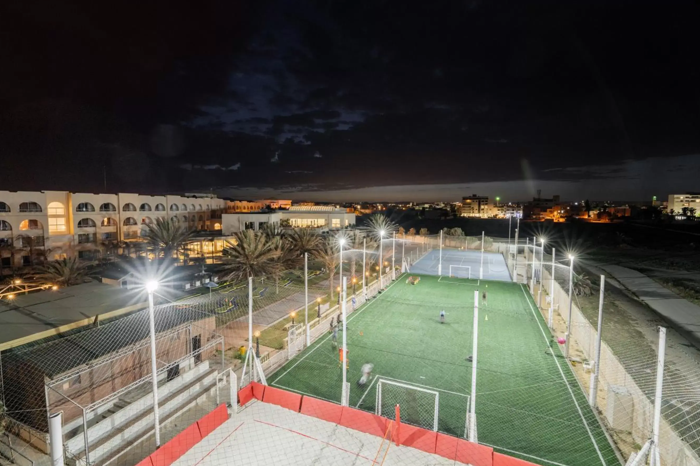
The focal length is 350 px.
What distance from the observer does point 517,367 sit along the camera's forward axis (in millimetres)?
13950

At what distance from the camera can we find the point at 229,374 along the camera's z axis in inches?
411

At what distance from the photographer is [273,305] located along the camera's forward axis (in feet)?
71.4

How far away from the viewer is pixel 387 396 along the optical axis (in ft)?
37.9

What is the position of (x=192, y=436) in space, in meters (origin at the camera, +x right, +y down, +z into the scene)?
(-3.76, 4.86, 8.33)

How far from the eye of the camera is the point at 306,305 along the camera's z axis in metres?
15.3

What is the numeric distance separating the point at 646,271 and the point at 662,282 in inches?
321

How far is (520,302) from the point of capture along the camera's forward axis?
24.0 metres

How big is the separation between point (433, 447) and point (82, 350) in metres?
9.54

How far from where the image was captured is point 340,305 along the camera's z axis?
19734 mm

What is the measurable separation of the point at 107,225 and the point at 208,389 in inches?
1511

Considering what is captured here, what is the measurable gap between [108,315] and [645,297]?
3232 centimetres

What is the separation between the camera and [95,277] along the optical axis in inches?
948

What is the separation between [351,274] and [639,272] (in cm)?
3058

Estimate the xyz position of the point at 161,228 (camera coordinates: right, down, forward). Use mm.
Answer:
(-15341, -320, 28348)

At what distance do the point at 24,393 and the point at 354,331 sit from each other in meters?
12.5

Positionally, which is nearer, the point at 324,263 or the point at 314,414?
the point at 314,414

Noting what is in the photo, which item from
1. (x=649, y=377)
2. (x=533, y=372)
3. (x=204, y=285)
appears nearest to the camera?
(x=649, y=377)

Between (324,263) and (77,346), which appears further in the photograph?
(324,263)

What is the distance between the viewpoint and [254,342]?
1597 centimetres

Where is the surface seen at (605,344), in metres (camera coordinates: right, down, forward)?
(7.98, 3.51, 11.30)

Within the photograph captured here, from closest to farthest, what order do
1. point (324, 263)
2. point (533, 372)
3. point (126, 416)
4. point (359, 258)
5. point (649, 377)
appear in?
1. point (126, 416)
2. point (649, 377)
3. point (533, 372)
4. point (324, 263)
5. point (359, 258)

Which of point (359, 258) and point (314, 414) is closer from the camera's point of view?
point (314, 414)
